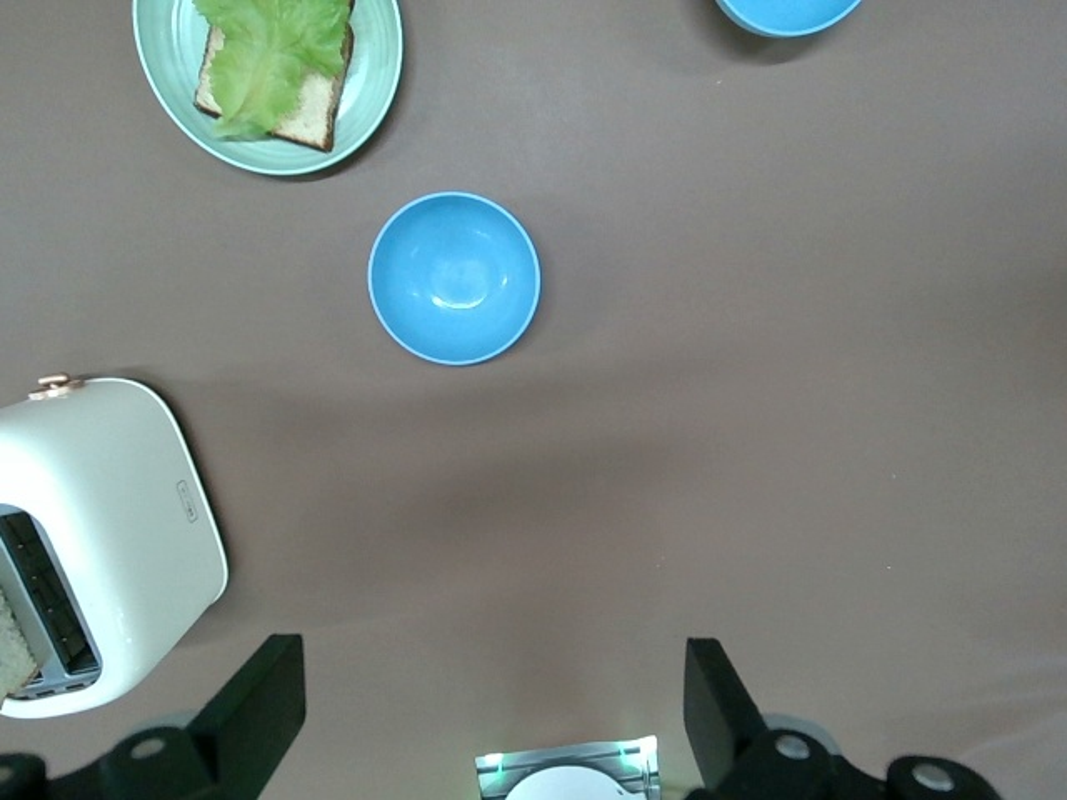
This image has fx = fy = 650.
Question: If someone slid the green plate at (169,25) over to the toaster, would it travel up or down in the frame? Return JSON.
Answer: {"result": "down"}

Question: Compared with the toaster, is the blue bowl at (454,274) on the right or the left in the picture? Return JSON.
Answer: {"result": "right"}

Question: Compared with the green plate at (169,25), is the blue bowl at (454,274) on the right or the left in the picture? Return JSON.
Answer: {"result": "right"}

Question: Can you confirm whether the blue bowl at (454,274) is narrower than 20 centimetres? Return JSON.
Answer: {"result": true}

